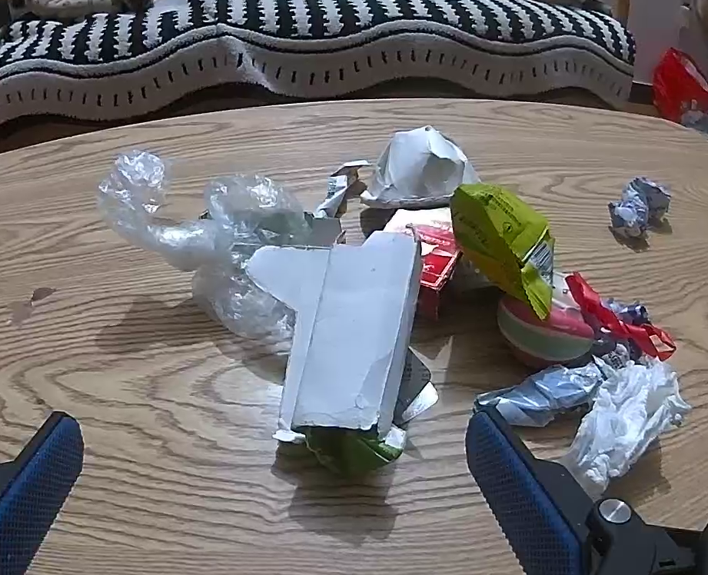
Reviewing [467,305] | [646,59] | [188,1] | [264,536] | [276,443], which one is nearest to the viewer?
[264,536]

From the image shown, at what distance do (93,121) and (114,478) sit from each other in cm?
88.6

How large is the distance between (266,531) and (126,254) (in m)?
0.227

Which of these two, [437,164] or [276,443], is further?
[437,164]

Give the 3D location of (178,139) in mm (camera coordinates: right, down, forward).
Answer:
(-179, -156, 450)

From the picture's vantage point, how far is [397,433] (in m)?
0.198

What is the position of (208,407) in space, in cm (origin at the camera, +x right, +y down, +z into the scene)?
(-7.5, 6.3, 23.4)

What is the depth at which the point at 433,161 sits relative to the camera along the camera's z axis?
0.309 meters

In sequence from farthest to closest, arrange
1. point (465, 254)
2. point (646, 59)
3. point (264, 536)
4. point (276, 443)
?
point (646, 59)
point (465, 254)
point (276, 443)
point (264, 536)

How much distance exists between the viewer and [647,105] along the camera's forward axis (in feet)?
6.360

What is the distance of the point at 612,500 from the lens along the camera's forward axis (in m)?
0.075

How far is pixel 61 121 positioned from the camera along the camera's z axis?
817mm

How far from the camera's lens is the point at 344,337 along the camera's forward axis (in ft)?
0.665

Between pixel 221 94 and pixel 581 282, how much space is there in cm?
82.2

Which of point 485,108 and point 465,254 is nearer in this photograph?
point 465,254

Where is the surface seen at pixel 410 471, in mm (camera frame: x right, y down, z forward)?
(30, 88, 216)

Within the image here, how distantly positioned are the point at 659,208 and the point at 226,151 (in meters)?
0.422

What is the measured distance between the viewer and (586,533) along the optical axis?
7.1 centimetres

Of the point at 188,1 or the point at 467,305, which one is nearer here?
the point at 467,305

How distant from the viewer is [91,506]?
0.184 meters

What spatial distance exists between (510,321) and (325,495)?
0.440 feet

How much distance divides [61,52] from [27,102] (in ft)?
0.437

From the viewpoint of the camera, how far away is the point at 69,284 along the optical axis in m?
0.292
